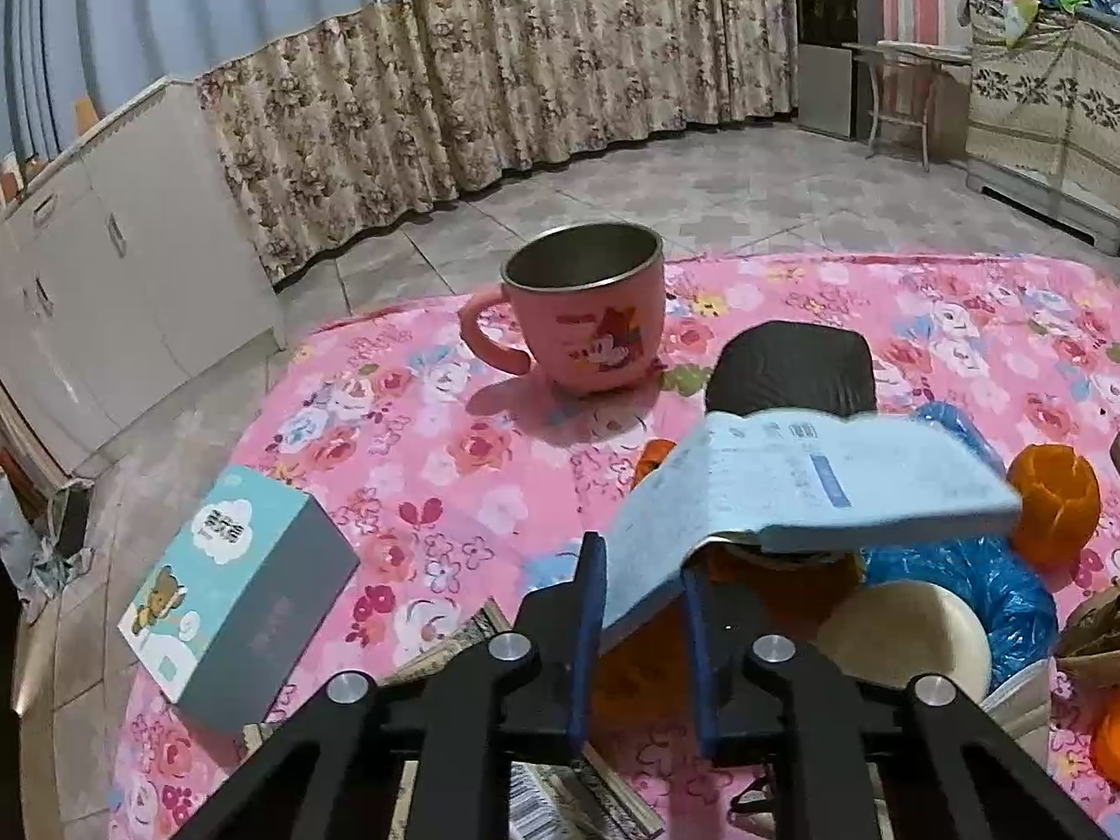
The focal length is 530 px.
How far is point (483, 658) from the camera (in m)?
0.071
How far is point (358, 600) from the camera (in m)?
0.195
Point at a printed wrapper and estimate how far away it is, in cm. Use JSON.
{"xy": [546, 807], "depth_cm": 12.7}
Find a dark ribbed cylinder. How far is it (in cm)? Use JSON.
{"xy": [792, 369], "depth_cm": 17.3}
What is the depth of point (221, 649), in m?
0.135
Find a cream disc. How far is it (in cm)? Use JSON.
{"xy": [905, 636], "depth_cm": 12.9}
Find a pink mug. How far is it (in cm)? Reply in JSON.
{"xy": [588, 319], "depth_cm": 23.0}
